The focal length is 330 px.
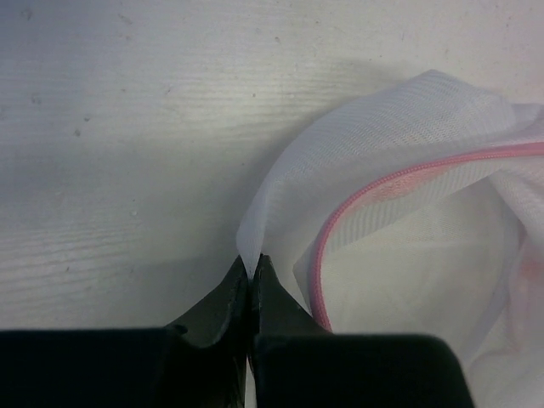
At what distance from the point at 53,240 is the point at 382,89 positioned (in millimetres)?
166

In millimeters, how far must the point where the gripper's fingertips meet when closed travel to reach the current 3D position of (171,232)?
42

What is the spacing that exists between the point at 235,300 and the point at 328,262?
8.5 cm

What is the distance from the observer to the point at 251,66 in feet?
0.483

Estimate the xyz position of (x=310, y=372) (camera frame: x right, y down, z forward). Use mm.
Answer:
(3, 16, 31)

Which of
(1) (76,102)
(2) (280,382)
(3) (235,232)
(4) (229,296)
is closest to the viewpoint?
(2) (280,382)

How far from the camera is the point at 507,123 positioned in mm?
171

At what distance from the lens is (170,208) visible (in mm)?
147

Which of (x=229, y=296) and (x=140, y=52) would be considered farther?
(x=140, y=52)

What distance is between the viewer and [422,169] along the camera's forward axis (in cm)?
16.1

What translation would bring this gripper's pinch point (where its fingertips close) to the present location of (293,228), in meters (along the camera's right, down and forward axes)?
(0.016, -0.014, 0.006)

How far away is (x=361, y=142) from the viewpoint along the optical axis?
153 mm

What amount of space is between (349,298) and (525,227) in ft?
0.389

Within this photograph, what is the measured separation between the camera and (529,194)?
19.0cm

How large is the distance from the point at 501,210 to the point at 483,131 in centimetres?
5.9

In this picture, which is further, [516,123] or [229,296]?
[516,123]

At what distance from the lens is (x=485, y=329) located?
8.43 inches

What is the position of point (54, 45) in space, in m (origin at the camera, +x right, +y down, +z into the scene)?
(-0.085, -0.062, 0.125)

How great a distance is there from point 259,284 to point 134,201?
0.233 ft

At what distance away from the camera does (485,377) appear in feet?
0.723

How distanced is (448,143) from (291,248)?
93mm

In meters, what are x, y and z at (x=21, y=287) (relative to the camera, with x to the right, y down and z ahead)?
(-0.105, 0.033, 0.134)

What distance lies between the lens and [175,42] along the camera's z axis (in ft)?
0.449

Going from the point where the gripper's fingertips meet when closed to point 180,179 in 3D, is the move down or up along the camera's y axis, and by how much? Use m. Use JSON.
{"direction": "up", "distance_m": 0.036}

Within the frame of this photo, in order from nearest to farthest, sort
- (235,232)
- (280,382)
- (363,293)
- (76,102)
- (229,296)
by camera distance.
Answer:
(280,382)
(229,296)
(76,102)
(235,232)
(363,293)

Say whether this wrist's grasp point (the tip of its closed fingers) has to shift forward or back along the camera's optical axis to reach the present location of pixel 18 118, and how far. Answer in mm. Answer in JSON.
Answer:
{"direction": "back", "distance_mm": 23}

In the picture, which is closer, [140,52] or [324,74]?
[140,52]
